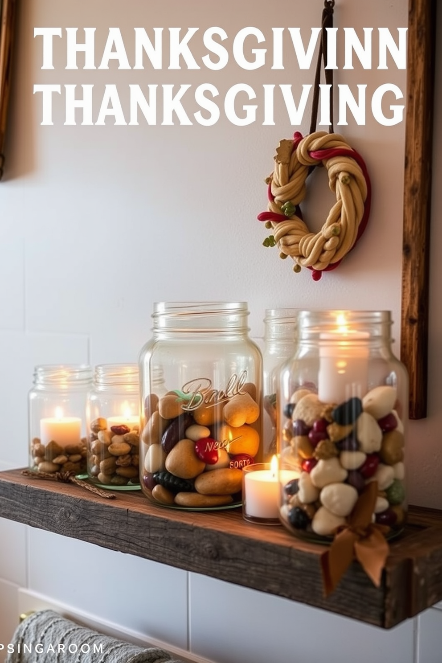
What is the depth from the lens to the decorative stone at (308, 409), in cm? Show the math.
Opposite edges: (316, 394), (305, 424)
Actual size across the line of sight: about 3.0 cm
Apparent size = sqrt((316 - 305)^2 + (424 - 394)^2) = 32 px
Focal length: about 770 px
Distance from the camera = focal length * actual size / apparent size = 770 * 3.0 / 32 = 72.2 cm
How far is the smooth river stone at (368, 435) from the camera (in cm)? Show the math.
Opposite edges: (363, 411), (373, 453)
Actual size across the line of sight: about 3.9 cm
Apparent size = sqrt((373 - 363)^2 + (453 - 411)^2) = 43 px
Distance from the camera = focal length * actual size / apparent size = 770 * 3.9 / 43 = 69.8 cm
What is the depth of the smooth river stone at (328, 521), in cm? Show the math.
Opposite edges: (316, 512), (342, 525)
Actual size across the line of sight: about 2.7 cm
Apparent size = sqrt((342 - 316)^2 + (525 - 512)^2) = 29 px
Distance from the camera = focal length * actual size / apparent size = 770 * 2.7 / 29 = 71.7 cm
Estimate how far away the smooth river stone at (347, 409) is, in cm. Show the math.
Opposite edges: (333, 411), (362, 411)
Actual size across the line of sight: about 2.7 cm
Apparent size = 362 - 333 = 29 px
Distance from the camera = focal length * actual size / apparent size = 770 * 2.7 / 29 = 71.7 cm
